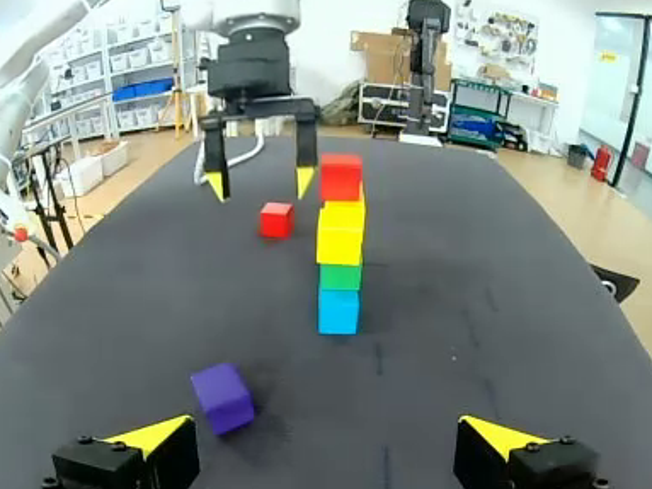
Q1. From this vantage point, how far off is pixel (462, 2)?
A) 4.86 metres
B) 3.24 metres
C) 7.29 metres
A1. B)

Q2. Pixel (566, 203) or pixel (552, 91), farther from camera?
A) pixel (566, 203)
B) pixel (552, 91)
A2. B)

Q3. What is the depth value of pixel (36, 210)?
A) 2.70 metres
B) 1.30 metres
C) 0.90 metres
D) 1.87 metres
A3. B)

Q4. How far is pixel (297, 24) from me, looking through this camera?
A) 0.66 metres
B) 2.31 metres
C) 0.35 metres
D) 1.23 metres
A4. C)

Q5. Say the depth of pixel (516, 396).
A) 0.55 metres
B) 0.14 metres
C) 0.22 metres
D) 0.35 metres
A5. C)

